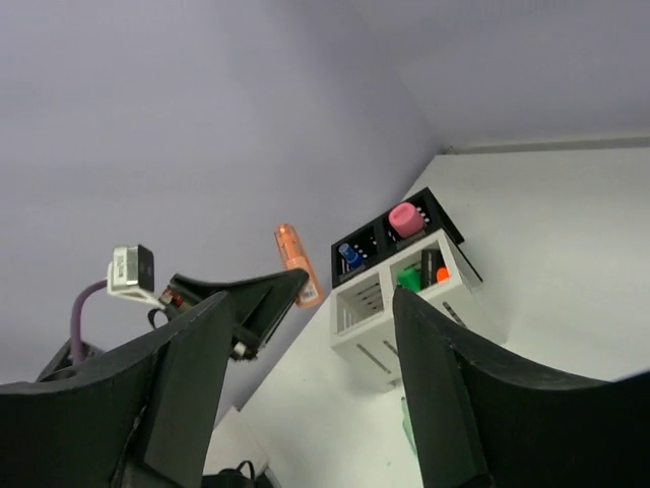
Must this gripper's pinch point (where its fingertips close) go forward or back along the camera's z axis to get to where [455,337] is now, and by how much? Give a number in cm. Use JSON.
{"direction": "back", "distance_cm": 5.3}

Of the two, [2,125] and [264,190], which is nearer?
[2,125]

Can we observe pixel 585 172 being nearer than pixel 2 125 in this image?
No

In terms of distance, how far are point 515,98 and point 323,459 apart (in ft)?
2.213

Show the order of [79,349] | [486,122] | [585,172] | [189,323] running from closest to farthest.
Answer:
1. [189,323]
2. [79,349]
3. [585,172]
4. [486,122]

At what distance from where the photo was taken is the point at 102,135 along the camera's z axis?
59.6 centimetres

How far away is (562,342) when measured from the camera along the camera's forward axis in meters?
0.463

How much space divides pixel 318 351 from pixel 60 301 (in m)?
0.424

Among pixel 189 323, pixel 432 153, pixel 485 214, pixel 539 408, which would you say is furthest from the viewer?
pixel 432 153

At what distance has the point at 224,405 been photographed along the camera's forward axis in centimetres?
77.7

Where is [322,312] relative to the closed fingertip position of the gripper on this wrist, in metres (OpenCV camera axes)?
(-0.003, 0.111, 0.650)

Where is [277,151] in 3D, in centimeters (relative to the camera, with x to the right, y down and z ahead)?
(-9.0, -17.5, 73.9)

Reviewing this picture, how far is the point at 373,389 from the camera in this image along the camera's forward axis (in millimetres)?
591

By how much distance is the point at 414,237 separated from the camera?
551 mm

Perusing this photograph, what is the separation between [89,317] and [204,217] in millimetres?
240

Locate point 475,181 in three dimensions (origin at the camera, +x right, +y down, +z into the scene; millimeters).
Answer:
(284, -125, 764)

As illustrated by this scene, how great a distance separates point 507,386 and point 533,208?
64.4 centimetres

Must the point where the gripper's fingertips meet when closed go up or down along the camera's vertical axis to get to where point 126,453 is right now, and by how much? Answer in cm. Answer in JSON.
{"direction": "down", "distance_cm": 1.9}

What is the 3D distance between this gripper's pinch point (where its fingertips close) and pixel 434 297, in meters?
0.337

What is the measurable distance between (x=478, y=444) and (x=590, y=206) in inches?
24.05

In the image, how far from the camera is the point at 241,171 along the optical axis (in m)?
0.712

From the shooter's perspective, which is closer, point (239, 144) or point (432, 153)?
point (239, 144)

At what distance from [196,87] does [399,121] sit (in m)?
0.424

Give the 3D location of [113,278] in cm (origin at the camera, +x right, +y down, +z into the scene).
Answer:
(-18.2, 2.6, 34.0)

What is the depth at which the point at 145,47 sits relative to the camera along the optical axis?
1.990ft

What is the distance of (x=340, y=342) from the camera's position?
1.670ft

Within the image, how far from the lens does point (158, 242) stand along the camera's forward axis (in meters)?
0.665
